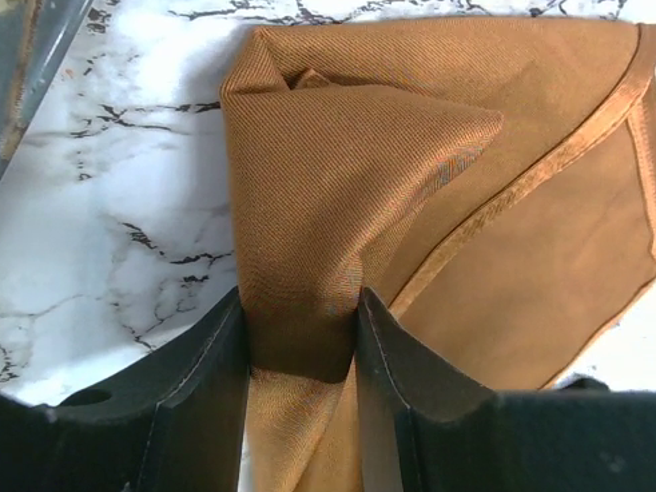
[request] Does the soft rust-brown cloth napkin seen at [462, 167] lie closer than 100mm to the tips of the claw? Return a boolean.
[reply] True
